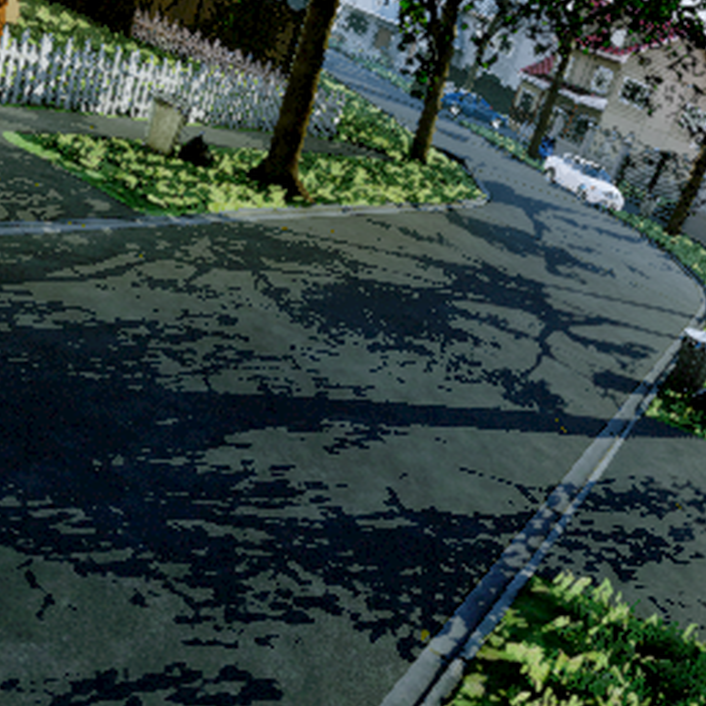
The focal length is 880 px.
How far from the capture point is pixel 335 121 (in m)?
24.7

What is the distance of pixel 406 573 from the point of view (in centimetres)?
655

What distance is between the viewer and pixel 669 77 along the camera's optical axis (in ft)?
164

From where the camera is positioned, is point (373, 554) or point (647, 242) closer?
point (373, 554)

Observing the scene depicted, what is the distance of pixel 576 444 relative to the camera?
32.5 ft

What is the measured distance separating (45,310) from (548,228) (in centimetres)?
1755

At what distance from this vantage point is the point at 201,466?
7.18m

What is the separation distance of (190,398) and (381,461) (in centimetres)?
175

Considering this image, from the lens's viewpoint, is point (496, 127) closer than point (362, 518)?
No

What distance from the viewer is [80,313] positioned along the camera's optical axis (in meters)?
9.25

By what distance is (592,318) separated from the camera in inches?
625

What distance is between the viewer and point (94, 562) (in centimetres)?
581

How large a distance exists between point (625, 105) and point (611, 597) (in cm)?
4839

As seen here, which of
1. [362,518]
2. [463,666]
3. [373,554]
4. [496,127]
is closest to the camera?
[463,666]

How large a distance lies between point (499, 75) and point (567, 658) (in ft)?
231

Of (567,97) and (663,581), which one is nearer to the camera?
(663,581)

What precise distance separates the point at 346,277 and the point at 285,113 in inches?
185

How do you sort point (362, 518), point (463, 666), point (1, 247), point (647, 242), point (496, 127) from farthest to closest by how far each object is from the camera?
point (496, 127), point (647, 242), point (1, 247), point (362, 518), point (463, 666)

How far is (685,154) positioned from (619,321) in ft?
121

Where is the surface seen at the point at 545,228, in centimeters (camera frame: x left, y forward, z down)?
(-548, 2403, -351)

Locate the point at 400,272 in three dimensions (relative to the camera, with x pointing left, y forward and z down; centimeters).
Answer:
(-89, 1451, -132)

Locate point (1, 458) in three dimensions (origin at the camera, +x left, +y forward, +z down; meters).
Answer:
(2.26, 6.59, 0.72)

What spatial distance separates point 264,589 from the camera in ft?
19.6
